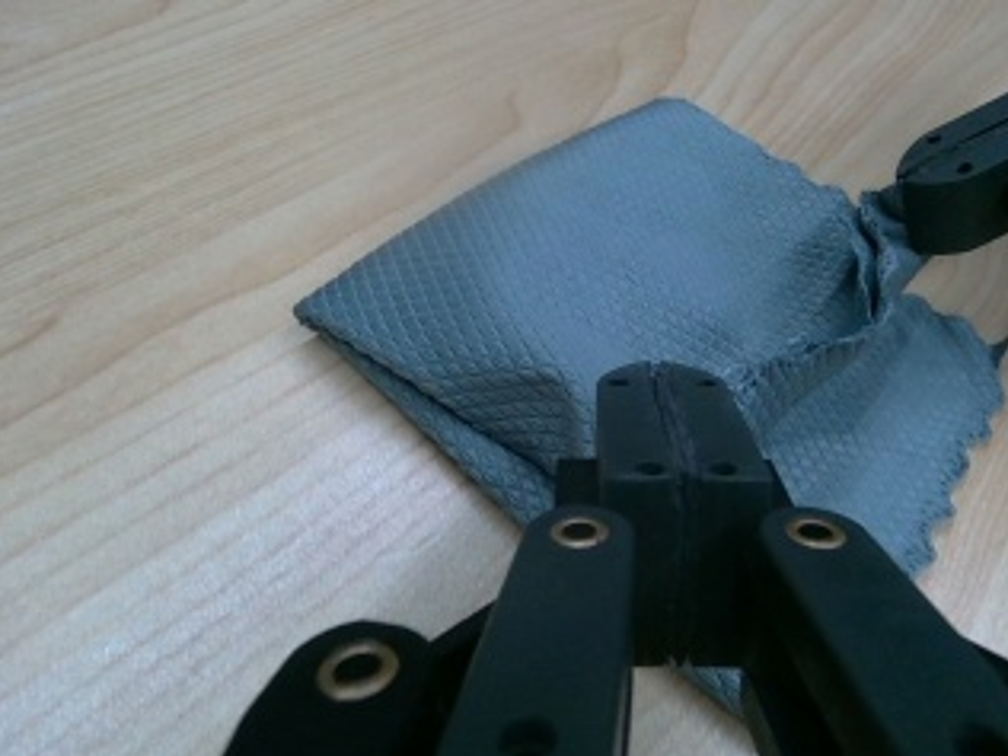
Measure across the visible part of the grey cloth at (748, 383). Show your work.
Actual size ≈ 12.5 cm
Edges: (423, 221), (951, 485)
Size in the image = sqrt((951 - 423)^2 + (485 - 221)^2) = 590 px
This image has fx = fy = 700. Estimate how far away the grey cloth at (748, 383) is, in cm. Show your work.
Depth = focal length * actual size / size in the image = 700 * 12.5 / 590 = 14.8 cm
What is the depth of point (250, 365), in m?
0.140
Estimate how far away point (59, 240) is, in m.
0.149
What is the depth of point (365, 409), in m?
0.139
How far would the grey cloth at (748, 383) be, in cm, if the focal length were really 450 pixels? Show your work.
Depth = focal length * actual size / size in the image = 450 * 12.5 / 590 = 9.5 cm
